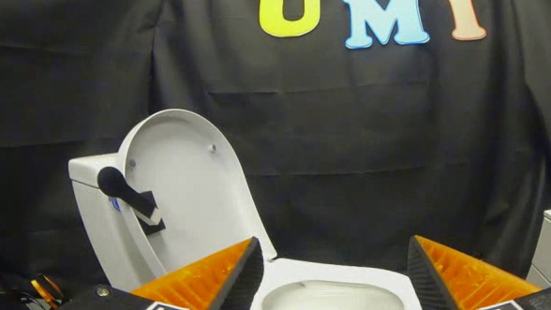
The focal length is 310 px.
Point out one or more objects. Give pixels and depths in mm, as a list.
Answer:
- white tank [96, 214]: 433 mm
- black handle [129, 197]: 407 mm
- toilet lid [185, 177]: 607 mm

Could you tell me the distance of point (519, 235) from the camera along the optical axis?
0.978 metres

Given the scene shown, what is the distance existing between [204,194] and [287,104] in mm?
758

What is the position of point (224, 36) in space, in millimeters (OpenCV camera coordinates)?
(-262, -618, 1323)

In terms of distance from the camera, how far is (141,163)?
1.635 ft

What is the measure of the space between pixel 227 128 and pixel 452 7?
4.009 feet

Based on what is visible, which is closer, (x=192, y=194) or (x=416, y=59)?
(x=192, y=194)

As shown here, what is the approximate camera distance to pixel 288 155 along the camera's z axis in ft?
4.319

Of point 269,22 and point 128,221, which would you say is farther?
point 269,22

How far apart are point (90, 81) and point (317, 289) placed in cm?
119.2

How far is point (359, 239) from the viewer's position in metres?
1.286

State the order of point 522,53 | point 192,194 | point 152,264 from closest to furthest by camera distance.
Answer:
point 152,264 < point 192,194 < point 522,53

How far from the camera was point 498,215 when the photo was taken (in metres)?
1.112

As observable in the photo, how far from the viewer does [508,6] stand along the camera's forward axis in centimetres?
95.0

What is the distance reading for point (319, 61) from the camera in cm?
125.2

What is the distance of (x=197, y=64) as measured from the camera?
1333 mm

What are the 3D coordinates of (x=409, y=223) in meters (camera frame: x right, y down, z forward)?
(0.566, 0.361, 1.224)

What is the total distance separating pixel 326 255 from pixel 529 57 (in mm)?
1351
